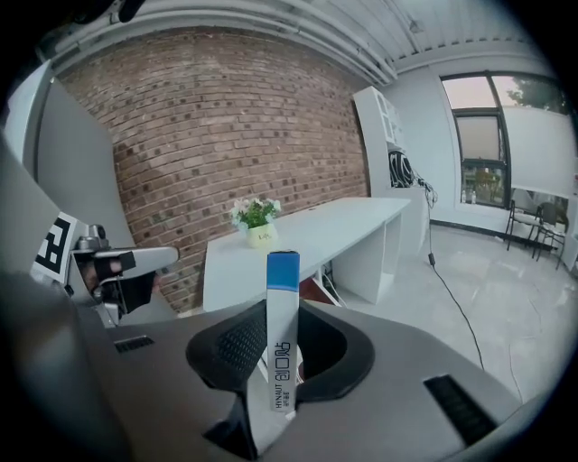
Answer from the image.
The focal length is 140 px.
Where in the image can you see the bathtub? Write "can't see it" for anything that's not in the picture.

can't see it

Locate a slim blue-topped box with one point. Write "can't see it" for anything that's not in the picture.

281,315

